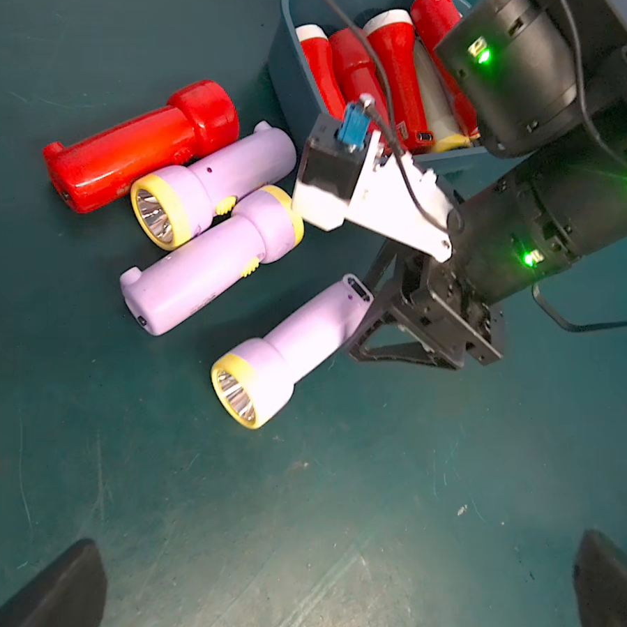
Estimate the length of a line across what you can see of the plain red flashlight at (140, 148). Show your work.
True span ~ 12.1 cm
Endpoints: (54, 185), (235, 108)
Apparent span = sqrt((235 - 54)**2 + (185 - 108)**2) = 197 px
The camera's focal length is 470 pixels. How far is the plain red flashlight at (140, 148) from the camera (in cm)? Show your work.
Distance from the camera = focal length * true span / apparent span = 470 * 12.1 / 197 = 28.9 cm
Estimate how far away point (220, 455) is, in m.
0.287
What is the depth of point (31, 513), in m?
0.237
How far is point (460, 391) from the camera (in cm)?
39.3
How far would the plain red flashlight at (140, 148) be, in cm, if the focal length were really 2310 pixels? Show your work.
Distance from the camera = focal length * true span / apparent span = 2310 * 12.1 / 197 = 141.9 cm
